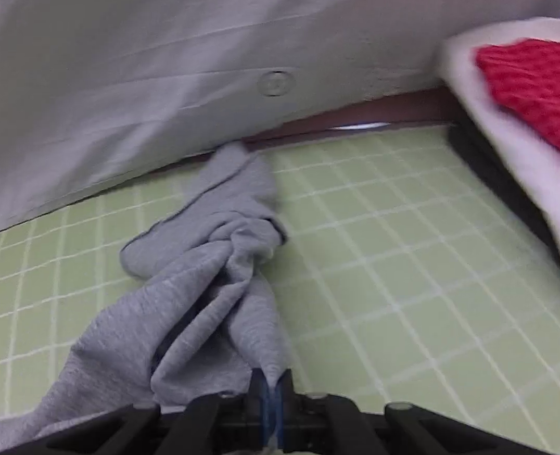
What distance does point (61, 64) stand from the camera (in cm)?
28.9

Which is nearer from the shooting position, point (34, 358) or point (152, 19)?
point (34, 358)

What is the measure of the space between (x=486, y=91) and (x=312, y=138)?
0.200 metres

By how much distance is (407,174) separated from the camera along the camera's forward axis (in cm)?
37.5

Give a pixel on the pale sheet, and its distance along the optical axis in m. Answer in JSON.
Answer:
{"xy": [84, 77], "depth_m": 0.304}

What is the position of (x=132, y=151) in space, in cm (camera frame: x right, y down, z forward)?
(-13.8, -7.6, 34.8)

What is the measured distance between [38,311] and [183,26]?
10.32 inches

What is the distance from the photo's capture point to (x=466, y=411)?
0.185m

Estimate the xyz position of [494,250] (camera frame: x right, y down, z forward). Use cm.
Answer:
(17.8, 1.4, 28.8)

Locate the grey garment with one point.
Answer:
(208, 295)

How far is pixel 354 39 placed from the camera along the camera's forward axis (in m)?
0.350

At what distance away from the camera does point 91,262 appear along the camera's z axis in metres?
0.286

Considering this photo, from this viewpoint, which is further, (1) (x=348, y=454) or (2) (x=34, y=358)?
(2) (x=34, y=358)

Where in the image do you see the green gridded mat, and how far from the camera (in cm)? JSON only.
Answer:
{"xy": [397, 259], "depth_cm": 28.1}

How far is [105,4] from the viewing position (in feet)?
0.885

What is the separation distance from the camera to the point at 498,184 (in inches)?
13.56

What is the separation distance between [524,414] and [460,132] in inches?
12.72

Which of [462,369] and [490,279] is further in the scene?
[490,279]

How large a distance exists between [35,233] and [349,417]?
1.156ft

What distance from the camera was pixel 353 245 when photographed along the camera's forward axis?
11.56 inches
